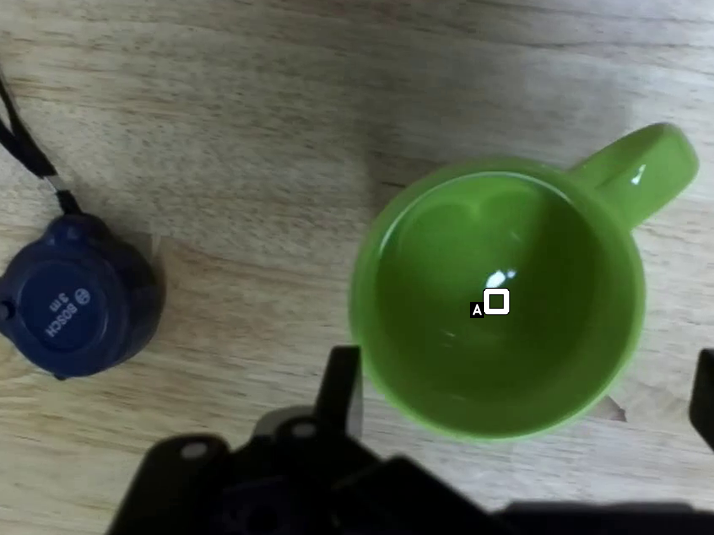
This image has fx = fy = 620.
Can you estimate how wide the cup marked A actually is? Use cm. 8.5 centimetres
